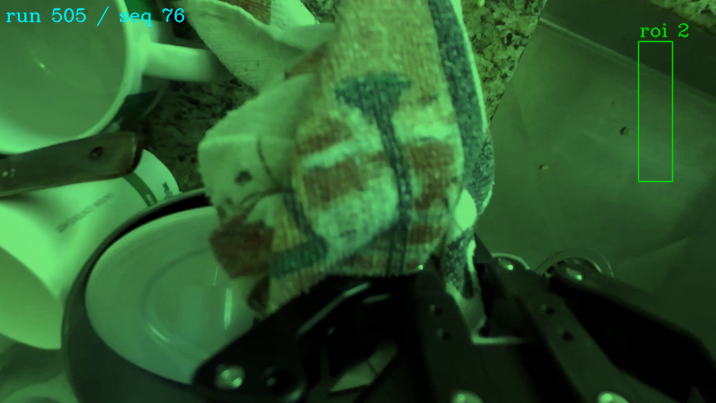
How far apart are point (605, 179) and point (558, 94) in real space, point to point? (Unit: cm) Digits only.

12.7

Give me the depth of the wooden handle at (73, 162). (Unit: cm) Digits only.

18.8

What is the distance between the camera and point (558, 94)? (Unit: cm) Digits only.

46.2

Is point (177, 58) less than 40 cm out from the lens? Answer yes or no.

Yes.

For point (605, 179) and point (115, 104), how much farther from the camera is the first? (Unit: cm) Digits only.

30.0

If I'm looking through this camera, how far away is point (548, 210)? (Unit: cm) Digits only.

51.1

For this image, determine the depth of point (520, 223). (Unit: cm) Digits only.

51.4

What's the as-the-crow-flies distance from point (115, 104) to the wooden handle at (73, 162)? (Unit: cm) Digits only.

3.5

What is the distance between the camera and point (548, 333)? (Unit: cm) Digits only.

8.9

